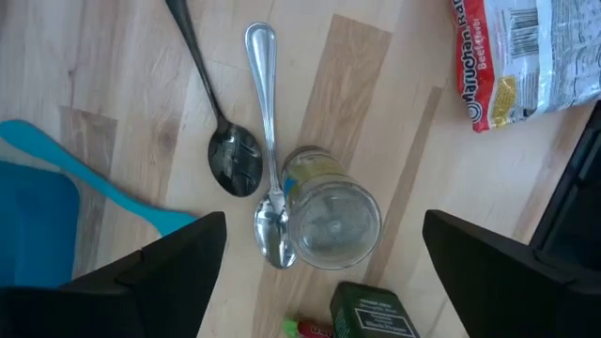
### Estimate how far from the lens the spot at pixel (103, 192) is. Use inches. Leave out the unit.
8.9

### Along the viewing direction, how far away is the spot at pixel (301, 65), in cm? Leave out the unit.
22.3

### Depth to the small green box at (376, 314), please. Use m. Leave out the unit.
0.237

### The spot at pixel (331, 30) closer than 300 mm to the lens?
yes

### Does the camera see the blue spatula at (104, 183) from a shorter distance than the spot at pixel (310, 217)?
no

